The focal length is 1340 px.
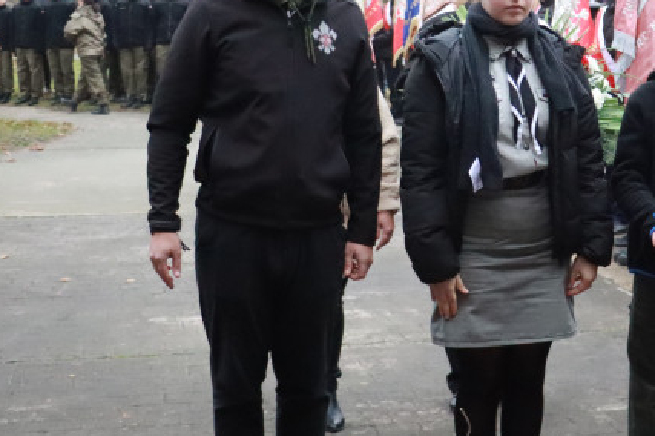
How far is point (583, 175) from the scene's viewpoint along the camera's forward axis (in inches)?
176

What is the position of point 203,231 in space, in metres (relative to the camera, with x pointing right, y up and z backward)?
(-0.39, -0.04, -4.35)

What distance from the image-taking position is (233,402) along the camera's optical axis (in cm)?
443

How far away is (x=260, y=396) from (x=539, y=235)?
3.52 ft

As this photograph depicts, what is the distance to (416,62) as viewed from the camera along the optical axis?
4.45 metres

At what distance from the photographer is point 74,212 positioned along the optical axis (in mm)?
12675

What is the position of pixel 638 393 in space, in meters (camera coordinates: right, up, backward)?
(1.10, -0.62, -4.66)

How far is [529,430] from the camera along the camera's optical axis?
4.64 m

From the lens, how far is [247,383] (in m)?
4.39

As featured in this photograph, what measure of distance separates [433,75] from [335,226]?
0.59 m

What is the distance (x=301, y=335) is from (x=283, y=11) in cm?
104

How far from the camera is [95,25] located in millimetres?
23285

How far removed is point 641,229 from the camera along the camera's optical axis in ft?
14.7

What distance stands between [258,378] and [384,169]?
41.1 inches

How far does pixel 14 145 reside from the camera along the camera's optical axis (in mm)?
18558

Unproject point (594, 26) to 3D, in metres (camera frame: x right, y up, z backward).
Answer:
(2.36, 1.70, -11.73)
